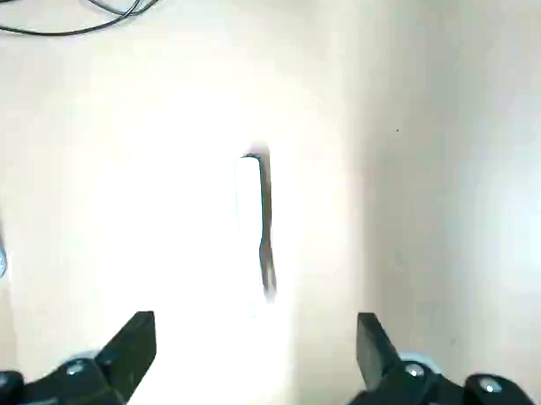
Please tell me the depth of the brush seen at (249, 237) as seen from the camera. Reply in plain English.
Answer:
It's 56.7 cm away.
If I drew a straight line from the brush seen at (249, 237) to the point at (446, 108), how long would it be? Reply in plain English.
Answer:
Straight line: 40.0 cm.
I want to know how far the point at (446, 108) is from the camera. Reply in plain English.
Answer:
Maybe 57.8 cm.
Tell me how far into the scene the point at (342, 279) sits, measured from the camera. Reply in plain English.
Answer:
I'd say 61.7 cm.
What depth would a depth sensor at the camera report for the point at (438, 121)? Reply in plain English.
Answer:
Close to 58.0 cm.
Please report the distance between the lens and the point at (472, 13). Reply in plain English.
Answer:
The camera is 56.2 cm from the point at (472, 13).
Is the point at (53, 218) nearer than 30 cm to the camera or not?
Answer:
Nope
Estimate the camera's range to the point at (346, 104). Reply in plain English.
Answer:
Depth: 59.2 cm.
